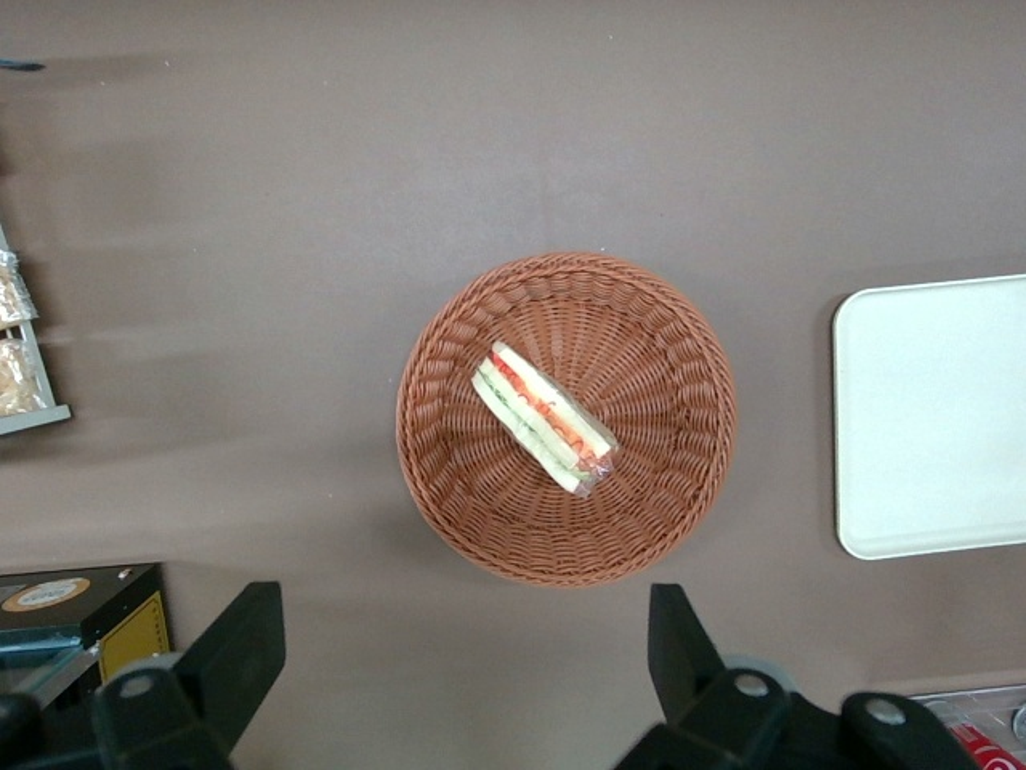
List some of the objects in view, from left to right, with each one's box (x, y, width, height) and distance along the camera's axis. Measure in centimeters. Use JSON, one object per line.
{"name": "clear plastic bag", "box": [0, 250, 37, 79], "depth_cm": 52.7}
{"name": "clear plastic bag", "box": [0, 337, 46, 80], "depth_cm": 53.0}
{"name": "black yellow box", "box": [0, 563, 170, 136], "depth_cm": 51.7}
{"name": "light gray rack", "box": [0, 226, 71, 209], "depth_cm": 54.2}
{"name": "brown wicker basket", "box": [398, 253, 338, 334], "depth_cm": 56.7}
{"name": "wrapped sandwich", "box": [471, 342, 148, 154], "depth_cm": 47.0}
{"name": "white tray", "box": [834, 276, 192, 284], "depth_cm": 59.6}

